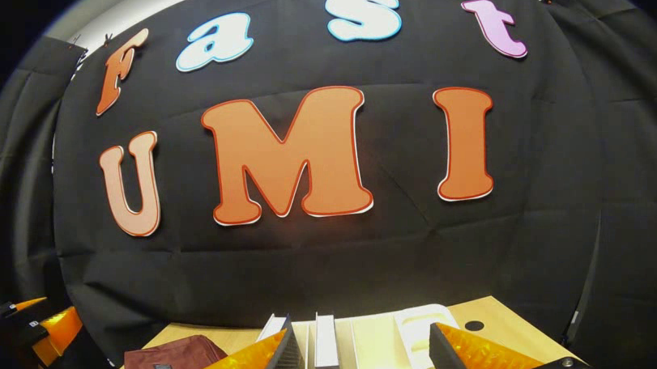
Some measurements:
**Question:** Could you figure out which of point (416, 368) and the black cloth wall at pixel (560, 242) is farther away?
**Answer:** the black cloth wall at pixel (560, 242)

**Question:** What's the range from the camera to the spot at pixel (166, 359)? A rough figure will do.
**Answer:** 0.36 metres

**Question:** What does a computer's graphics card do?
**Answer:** It processes and produces the images that appear on the screen.

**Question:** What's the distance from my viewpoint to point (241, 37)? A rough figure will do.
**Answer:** 0.51 metres

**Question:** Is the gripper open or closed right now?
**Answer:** The gripper is open, with a gap between its two fingers.

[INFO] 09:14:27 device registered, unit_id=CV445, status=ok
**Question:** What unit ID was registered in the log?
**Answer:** The unit ID is CV445.

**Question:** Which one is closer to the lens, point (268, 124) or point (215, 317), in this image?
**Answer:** point (268, 124)

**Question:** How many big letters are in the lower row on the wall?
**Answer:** There are three letters in the lower row.

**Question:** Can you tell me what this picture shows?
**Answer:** It shows colourful letters spelling "Fast UMI" on a black cloth backdrop, above a light wooden table with some white items and a dark red object, with orange gripper fingers at the bottom.

